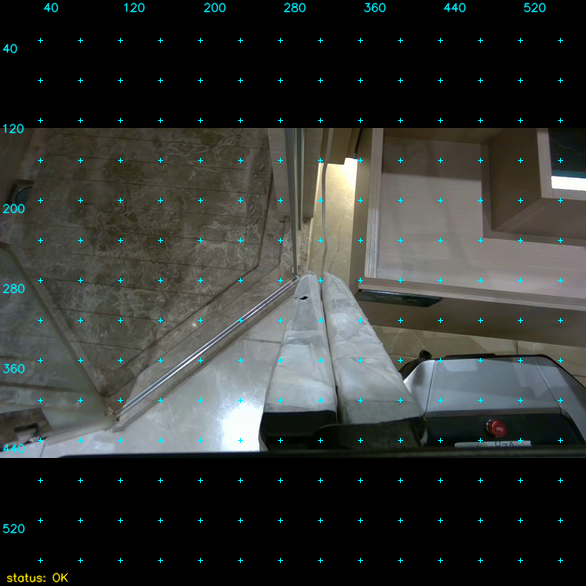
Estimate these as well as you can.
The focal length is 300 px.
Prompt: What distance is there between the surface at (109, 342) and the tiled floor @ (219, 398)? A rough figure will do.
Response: Taking depth into account, the surface at (109, 342) and the tiled floor @ (219, 398) are 28 centimetres apart.

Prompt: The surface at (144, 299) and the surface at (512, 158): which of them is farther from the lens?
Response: Between the surface at (144, 299) and the surface at (512, 158), the more distant from the lens is the surface at (144, 299).

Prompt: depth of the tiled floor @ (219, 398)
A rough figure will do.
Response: The z-distance from the camera to the tiled floor @ (219, 398) is 64 centimetres.

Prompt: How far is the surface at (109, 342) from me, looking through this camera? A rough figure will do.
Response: Along the camera's viewing axis, the surface at (109, 342) is 65 centimetres out.

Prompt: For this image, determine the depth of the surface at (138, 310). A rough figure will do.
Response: From the viewpoint of this photo, the surface at (138, 310) is 67 centimetres away.

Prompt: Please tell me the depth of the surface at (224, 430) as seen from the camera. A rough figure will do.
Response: The camera is separated from the surface at (224, 430) by 62 centimetres.

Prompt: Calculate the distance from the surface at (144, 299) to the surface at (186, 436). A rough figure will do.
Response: The real-world distance between the surface at (144, 299) and the surface at (186, 436) is approximately 32 centimetres.

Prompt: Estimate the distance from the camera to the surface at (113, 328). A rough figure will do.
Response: The distance from the camera to the surface at (113, 328) is 66 centimetres.

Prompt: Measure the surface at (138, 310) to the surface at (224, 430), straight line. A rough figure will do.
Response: Measured in 3D, the distance from the surface at (138, 310) to the surface at (224, 430) is 33 centimetres.

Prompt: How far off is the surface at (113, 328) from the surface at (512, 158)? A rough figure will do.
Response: distance from the surface at (512, 158) to the surface at (113, 328) is roughly 85 centimetres

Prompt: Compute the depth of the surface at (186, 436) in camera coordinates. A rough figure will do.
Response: From the viewpoint of this photo, the surface at (186, 436) is 61 centimetres away.

